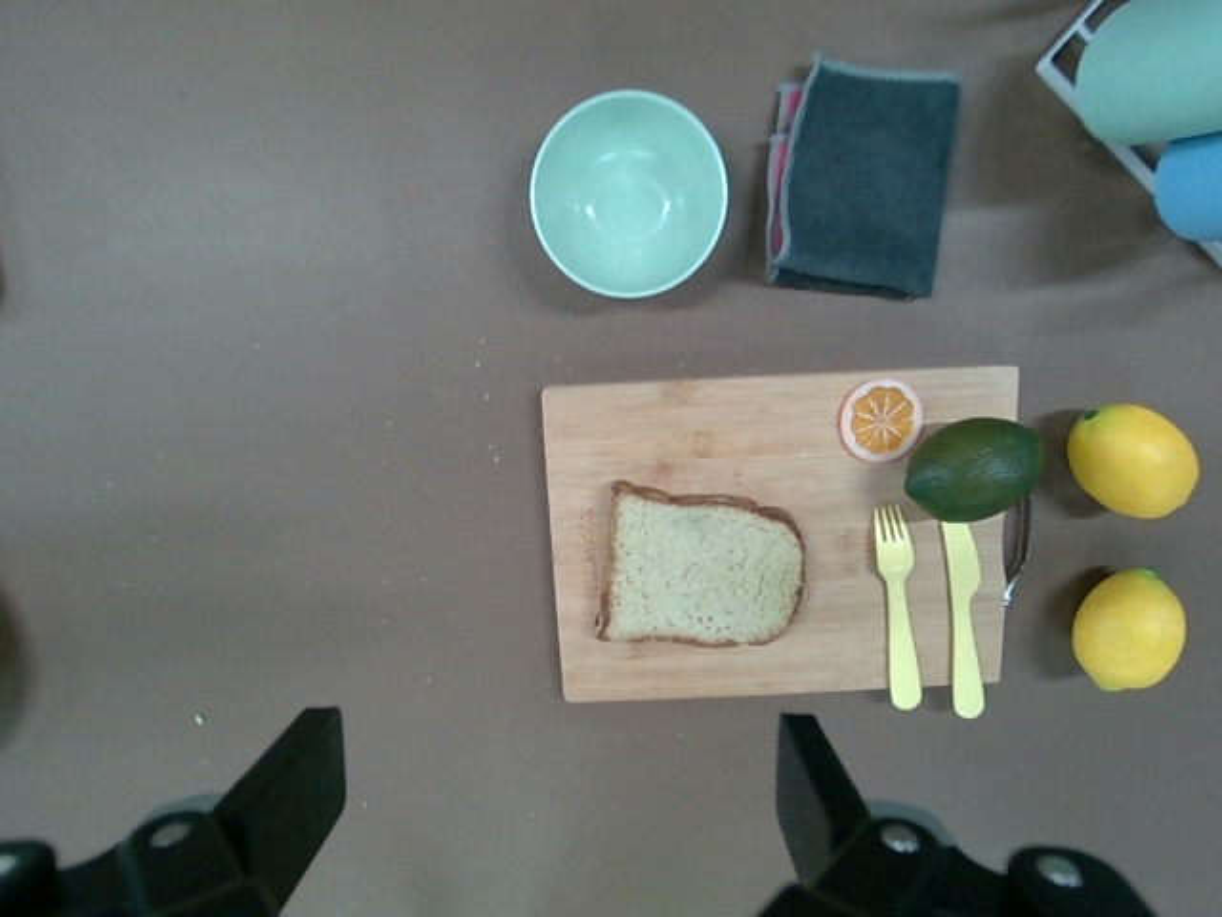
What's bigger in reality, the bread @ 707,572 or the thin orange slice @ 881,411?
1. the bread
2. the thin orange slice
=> 1
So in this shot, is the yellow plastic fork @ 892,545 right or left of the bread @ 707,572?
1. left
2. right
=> 2
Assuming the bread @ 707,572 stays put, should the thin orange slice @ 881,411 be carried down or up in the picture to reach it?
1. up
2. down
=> 2
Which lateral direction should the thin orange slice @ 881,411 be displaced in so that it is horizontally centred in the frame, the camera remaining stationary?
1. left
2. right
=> 1
